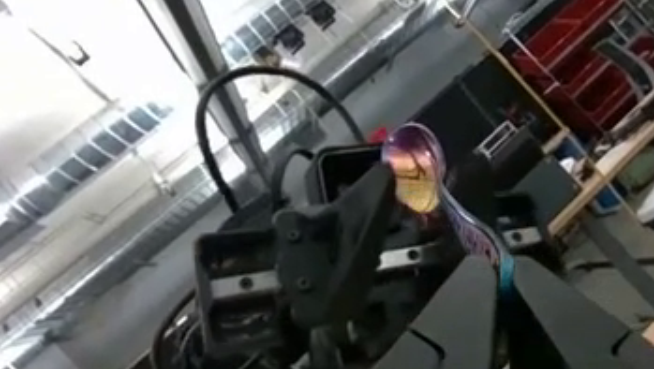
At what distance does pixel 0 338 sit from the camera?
4.601 meters

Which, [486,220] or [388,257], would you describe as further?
[388,257]

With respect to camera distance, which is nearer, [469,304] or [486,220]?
[469,304]

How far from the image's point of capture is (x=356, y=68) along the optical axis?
4.804m

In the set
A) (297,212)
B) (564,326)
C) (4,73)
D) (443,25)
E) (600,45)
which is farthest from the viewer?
(443,25)

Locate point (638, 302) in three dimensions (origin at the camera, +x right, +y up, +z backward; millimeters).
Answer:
(1579, -606, -2870)

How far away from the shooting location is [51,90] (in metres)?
3.771

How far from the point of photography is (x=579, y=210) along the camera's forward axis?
215.8 cm

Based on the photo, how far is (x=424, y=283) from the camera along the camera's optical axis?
29.9 centimetres

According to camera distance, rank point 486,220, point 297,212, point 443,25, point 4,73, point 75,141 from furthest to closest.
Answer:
point 443,25 → point 75,141 → point 4,73 → point 297,212 → point 486,220

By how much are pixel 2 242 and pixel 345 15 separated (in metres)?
2.796

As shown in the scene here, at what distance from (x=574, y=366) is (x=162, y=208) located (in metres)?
4.834

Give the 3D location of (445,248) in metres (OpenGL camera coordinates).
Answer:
(0.060, -0.032, -0.303)

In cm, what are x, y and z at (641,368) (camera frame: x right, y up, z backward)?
(3.4, -2.0, -6.0)

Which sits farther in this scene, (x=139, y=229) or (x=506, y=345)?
(x=139, y=229)

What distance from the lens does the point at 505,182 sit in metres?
2.252

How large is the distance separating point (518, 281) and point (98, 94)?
13.977ft

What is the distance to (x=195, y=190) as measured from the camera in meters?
4.790

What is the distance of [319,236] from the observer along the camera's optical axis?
10.93 inches

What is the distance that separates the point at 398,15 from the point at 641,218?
3.238m

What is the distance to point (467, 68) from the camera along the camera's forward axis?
4.910 metres

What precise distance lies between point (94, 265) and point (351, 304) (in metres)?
4.763

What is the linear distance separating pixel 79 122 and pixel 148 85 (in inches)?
18.89
